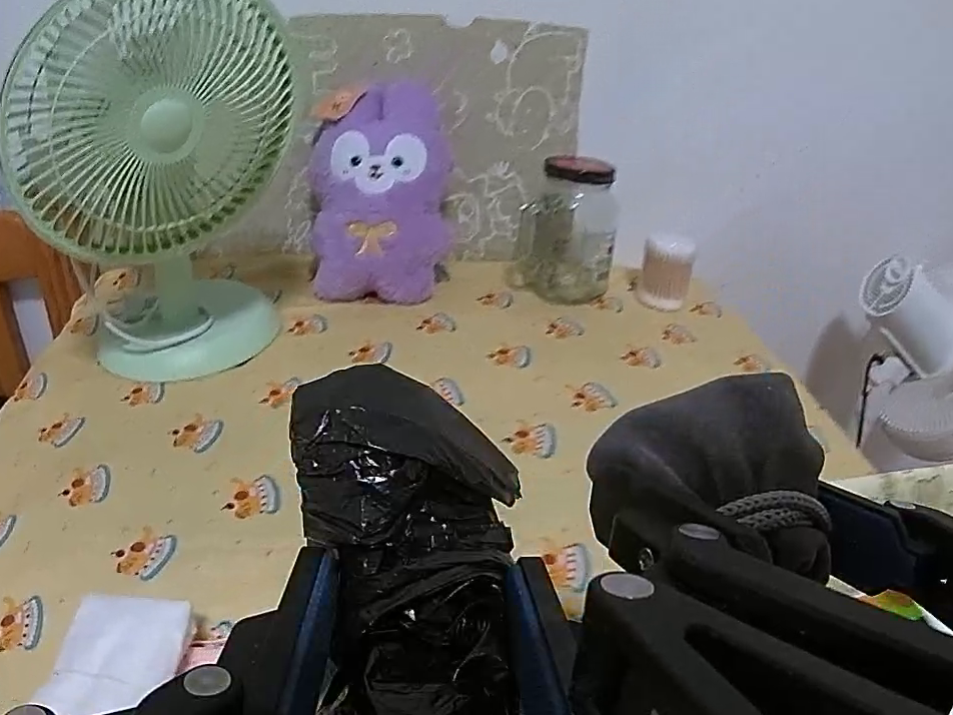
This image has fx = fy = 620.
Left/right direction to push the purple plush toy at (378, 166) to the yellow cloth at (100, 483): left.
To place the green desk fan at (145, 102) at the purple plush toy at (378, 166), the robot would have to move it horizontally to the right in the image.
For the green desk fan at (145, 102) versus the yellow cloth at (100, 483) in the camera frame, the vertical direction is up.
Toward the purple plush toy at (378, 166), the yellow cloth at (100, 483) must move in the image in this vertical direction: up.
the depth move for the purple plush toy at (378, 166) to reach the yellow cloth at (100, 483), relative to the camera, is closer
